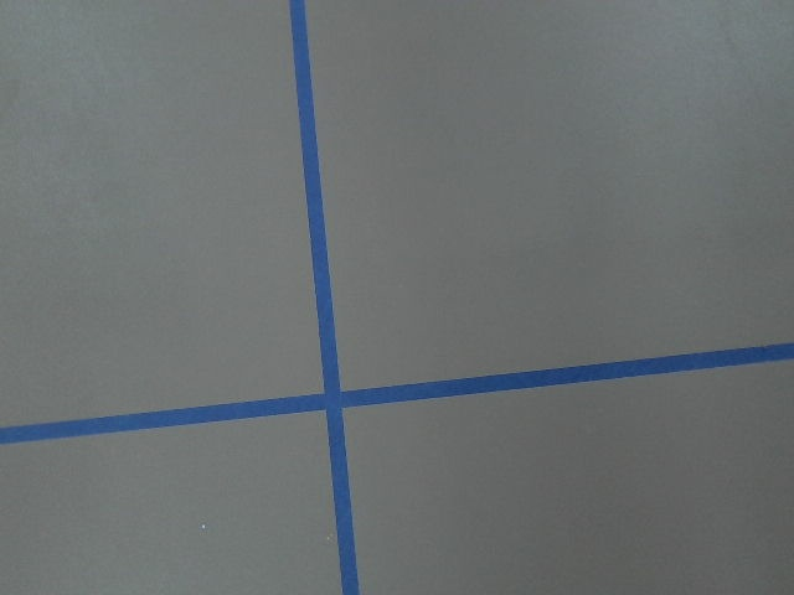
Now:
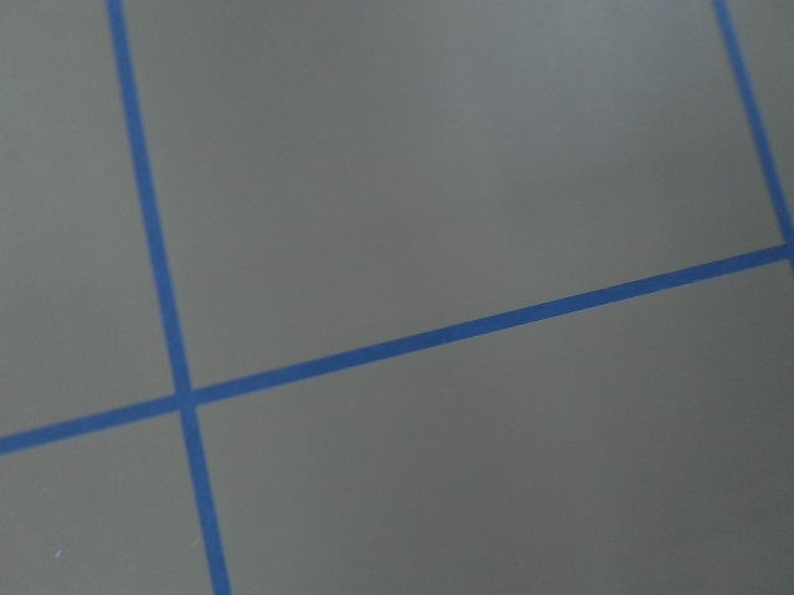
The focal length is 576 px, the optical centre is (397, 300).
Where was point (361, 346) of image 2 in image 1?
[507, 372]
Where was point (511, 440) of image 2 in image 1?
[648, 487]
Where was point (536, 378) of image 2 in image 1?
[681, 428]
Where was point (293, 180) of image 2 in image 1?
[458, 199]
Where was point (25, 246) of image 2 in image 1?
[202, 235]
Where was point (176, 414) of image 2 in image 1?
[323, 413]
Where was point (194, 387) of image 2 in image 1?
[342, 389]
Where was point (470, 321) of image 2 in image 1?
[620, 361]
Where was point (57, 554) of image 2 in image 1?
[203, 527]
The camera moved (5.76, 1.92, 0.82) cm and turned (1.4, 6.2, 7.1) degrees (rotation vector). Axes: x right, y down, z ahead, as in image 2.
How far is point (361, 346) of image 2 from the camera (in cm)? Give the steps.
Match in image 1: (507, 372)
Lens distortion: small
With the camera's turn undone = (507, 372) rotated by (-1.4, -6.2, -7.1) degrees = (453, 375)
Disparity in x = 453 − 361 = 92 px
Pixels from centre = 453 − 397 = 56 px
Depth = (focal length × move right − pixels from centre × move ahead) / disparity = (576 × 5.76 − 56 × 0.82) / 92 = (3317.76 − 45.92) / 92 = 3271.84 / 92 = 35.6 cm
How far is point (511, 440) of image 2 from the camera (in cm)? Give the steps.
Match in image 1: (648, 487)
Lens distortion: small
With the camera's turn undone = (648, 487) rotated by (-1.4, -6.2, -7.1) degrees = (600, 467)
Disparity in x = 600 − 511 = 89 px
Pixels from centre = 600 − 397 = 203 px
Depth = (focal length × move right − pixels from centre × move ahead) / disparity = (576 × 5.76 − 203 × 0.82) / 89 = (3317.76 − 166.46) / 89 = 3151.3 / 89 = 35.4 cm
